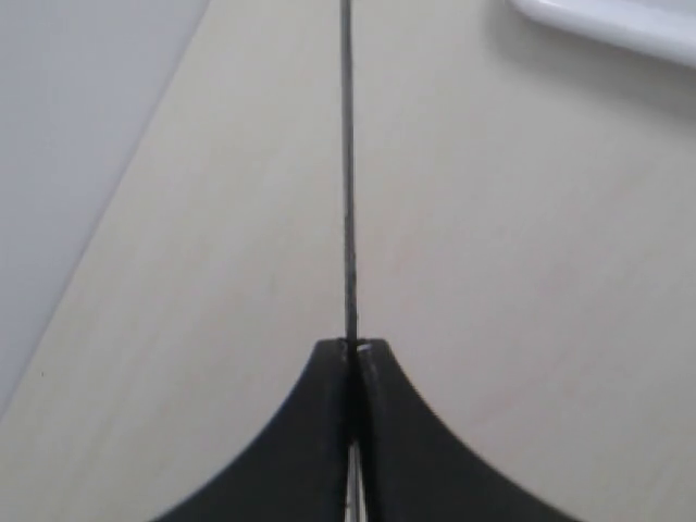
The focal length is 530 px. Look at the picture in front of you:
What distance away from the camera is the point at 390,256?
233mm

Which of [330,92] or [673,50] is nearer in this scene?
[673,50]

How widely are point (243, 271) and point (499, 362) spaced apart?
0.141 meters

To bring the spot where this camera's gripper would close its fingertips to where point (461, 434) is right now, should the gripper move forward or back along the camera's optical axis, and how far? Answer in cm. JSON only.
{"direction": "forward", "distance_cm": 8.1}

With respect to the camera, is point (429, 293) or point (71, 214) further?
point (71, 214)

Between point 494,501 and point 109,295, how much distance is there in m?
0.325

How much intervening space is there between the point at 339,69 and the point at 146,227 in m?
0.157

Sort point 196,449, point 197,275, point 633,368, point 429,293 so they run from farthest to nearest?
1. point 197,275
2. point 196,449
3. point 429,293
4. point 633,368

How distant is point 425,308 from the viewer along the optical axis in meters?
0.219

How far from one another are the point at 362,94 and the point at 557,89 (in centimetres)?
9.2

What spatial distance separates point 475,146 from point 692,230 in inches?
3.27

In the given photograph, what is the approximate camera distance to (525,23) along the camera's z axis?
8.72 inches

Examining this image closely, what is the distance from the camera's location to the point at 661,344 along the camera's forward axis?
17.2cm

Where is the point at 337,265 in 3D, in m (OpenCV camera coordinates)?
(-0.004, 0.013, 0.248)

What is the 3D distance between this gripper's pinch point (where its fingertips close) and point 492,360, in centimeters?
9.7

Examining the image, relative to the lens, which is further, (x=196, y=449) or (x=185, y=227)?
(x=185, y=227)

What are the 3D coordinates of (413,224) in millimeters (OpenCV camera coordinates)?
(29, -5, 230)

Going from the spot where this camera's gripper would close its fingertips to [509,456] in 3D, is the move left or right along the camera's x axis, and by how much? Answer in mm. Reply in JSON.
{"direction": "right", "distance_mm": 56}

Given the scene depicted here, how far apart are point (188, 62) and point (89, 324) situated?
17.9cm

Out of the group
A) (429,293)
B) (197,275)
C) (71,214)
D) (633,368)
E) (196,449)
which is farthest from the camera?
(71,214)

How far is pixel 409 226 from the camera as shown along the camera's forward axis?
23.1cm

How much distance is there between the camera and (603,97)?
198mm

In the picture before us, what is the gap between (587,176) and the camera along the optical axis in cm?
19.5

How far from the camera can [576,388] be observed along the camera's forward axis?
0.183 meters

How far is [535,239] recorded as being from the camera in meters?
0.201

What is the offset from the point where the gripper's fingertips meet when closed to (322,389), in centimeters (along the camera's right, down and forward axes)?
(-0.6, -0.6, -2.7)

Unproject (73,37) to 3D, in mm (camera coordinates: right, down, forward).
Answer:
(-156, -114, 309)
